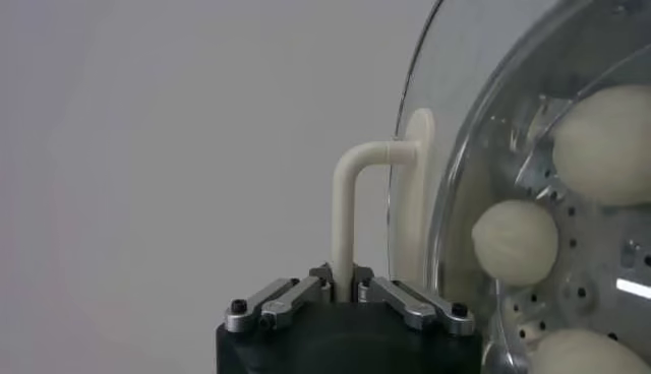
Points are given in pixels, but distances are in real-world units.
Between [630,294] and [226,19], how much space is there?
1.758 ft

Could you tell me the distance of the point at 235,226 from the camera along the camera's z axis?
1.682ft

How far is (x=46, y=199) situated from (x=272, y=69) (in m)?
0.397

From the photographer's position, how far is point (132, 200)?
0.508 metres

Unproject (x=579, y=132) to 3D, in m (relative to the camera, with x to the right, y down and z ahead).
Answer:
(0.170, -0.038, 0.223)

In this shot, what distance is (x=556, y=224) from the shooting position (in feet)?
0.930

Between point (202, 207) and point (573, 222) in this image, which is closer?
point (573, 222)

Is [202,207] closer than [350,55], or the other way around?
[350,55]

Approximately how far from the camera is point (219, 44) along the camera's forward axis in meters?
0.486

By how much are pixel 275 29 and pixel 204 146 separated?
0.652ft

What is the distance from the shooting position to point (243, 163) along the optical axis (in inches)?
19.87

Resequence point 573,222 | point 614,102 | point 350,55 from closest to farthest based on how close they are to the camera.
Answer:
point 614,102 < point 573,222 < point 350,55

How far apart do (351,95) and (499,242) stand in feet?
0.956

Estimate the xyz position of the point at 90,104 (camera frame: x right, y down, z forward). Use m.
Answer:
(-0.356, -0.126, 0.496)

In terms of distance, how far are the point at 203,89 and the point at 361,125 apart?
239 mm

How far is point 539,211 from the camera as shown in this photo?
0.917ft

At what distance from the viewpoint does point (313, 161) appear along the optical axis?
50.6 cm

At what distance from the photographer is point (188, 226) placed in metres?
0.512

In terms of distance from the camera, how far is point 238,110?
19.56 inches

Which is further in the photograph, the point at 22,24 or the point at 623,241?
the point at 22,24

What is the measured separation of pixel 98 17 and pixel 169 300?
43.6 centimetres

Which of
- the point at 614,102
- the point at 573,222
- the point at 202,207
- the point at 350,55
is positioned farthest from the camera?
the point at 202,207

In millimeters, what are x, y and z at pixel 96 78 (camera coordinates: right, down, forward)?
(-344, -163, 493)
